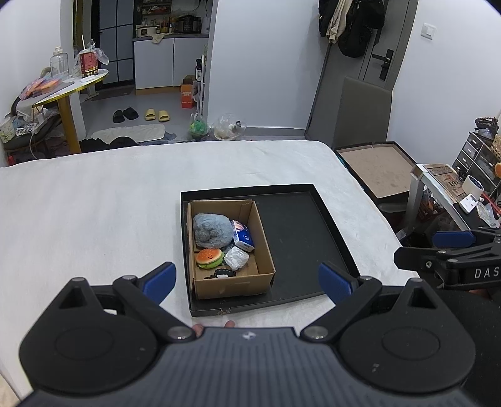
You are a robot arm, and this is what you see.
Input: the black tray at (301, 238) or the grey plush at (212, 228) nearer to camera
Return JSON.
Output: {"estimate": "grey plush"}
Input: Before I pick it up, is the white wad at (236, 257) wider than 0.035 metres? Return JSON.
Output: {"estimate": true}
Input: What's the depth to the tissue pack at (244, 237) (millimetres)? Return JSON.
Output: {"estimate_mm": 533}
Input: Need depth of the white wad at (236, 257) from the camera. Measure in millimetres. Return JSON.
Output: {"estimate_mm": 489}
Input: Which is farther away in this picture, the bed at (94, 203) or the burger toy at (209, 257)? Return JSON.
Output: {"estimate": "bed"}
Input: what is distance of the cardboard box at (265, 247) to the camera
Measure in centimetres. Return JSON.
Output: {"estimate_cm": 47.5}
